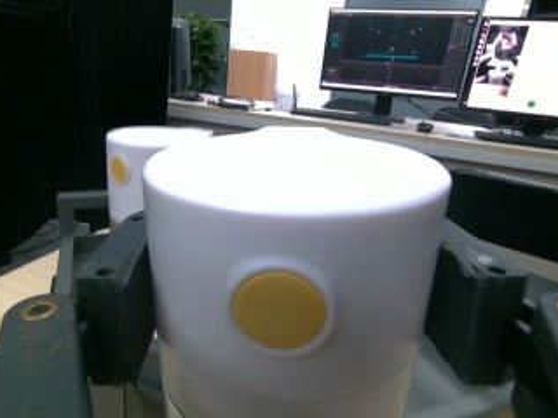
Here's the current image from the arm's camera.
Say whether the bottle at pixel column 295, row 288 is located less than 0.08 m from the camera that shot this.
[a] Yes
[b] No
[a]
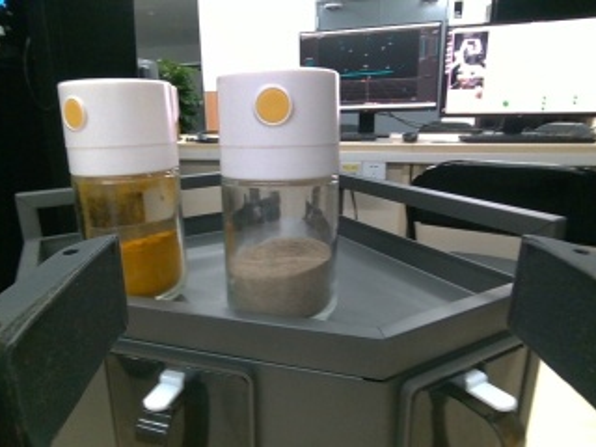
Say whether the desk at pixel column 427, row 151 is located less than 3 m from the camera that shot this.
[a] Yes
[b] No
[a]
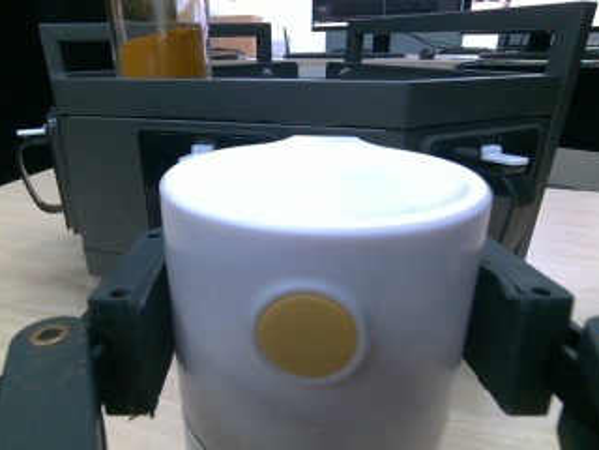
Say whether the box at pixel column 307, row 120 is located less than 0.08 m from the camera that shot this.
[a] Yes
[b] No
[b]
